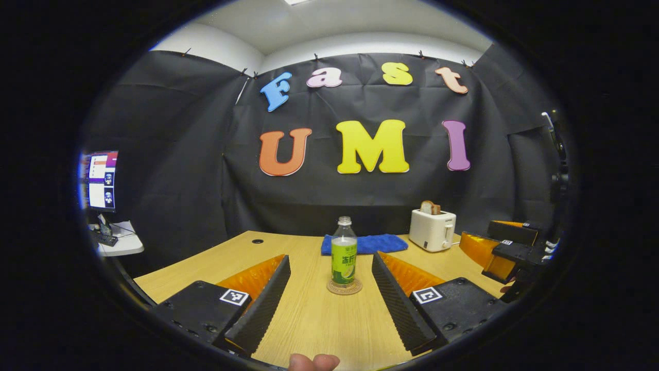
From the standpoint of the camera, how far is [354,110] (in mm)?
730

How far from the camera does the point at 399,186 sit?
674mm

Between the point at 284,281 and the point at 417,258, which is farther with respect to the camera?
the point at 417,258

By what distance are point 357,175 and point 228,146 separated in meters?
0.767

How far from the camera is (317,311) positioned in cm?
24.3

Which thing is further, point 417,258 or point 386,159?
point 386,159

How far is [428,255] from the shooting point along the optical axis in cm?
46.3

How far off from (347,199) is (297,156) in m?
0.336

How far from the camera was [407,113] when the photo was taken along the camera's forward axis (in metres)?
0.677

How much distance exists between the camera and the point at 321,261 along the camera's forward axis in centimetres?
48.7

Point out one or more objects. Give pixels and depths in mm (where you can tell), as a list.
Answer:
- white toaster (432, 230): 467 mm
- blue cloth (364, 243): 573 mm
- wood counter (309, 319)
- round coaster (344, 287): 326 mm

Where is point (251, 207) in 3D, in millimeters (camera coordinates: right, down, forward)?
(-418, 111, 805)

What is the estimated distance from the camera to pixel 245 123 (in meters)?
0.852

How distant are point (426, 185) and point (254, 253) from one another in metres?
0.777

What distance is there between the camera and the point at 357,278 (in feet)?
1.223

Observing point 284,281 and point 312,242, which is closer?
point 284,281

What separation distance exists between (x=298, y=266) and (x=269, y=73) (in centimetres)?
145.2

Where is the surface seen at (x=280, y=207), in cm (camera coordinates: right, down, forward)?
(-23.8, 10.0, 76.1)
